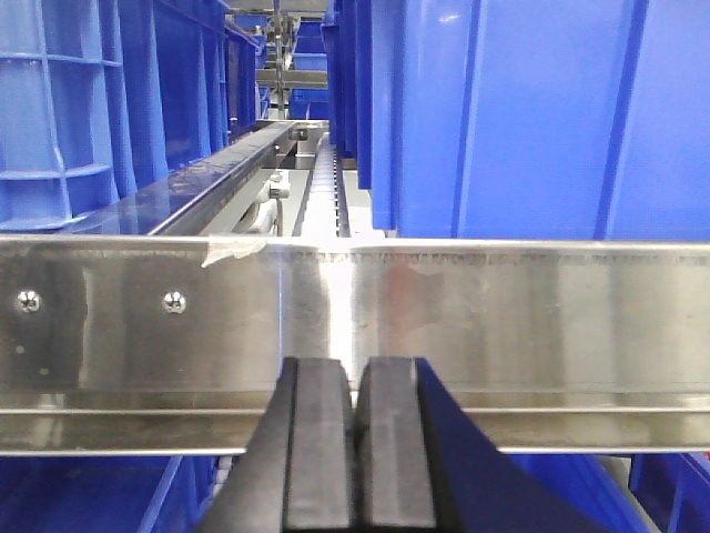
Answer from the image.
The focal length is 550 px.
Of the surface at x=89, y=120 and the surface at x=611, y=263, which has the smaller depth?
It's the surface at x=611, y=263.
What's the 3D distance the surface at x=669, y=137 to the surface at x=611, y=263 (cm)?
6.2 cm
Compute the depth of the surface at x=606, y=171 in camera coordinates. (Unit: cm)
I'd estimate 24.4 cm.
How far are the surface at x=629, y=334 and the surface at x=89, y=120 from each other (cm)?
Around 28.2 cm.
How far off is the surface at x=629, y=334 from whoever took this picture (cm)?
Roughly 23.9 cm.
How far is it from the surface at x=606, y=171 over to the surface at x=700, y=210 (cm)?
They're about 4.9 cm apart.
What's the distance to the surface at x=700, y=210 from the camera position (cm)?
About 25.0 cm from the camera.
